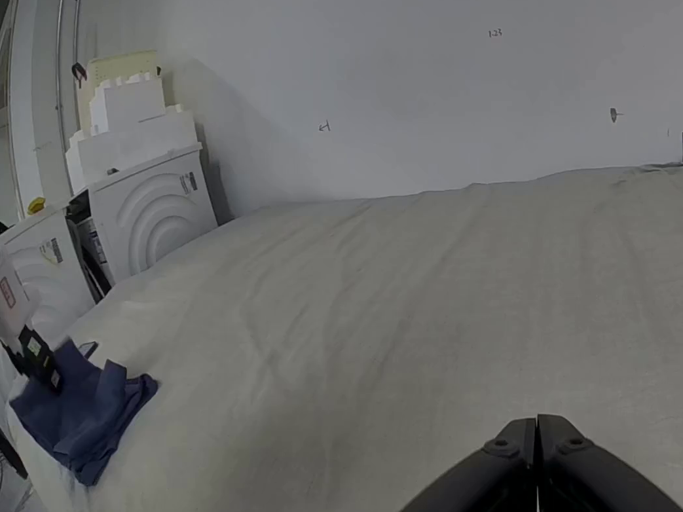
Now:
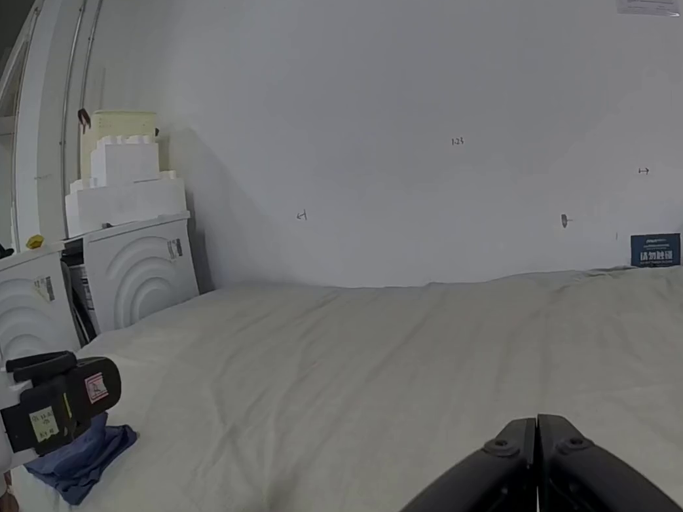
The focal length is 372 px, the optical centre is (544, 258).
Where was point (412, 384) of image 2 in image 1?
[483, 280]
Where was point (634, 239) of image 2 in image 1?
out of view
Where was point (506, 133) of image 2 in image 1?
[549, 24]
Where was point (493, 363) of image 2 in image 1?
[571, 253]
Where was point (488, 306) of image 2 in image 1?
[545, 200]
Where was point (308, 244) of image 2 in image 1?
[333, 157]
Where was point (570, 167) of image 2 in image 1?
[619, 59]
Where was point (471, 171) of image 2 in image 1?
[512, 64]
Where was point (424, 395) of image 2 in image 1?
[502, 290]
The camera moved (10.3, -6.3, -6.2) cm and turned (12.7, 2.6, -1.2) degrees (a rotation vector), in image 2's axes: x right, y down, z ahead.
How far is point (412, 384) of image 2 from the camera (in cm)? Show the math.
Match in image 1: (483, 280)
Lens distortion: too large to triangulate
Estimated depth ≈ 55.9 cm
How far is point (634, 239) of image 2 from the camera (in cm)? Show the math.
Match in image 1: out of view, so can't triangulate
Estimated depth ≈ 123.5 cm
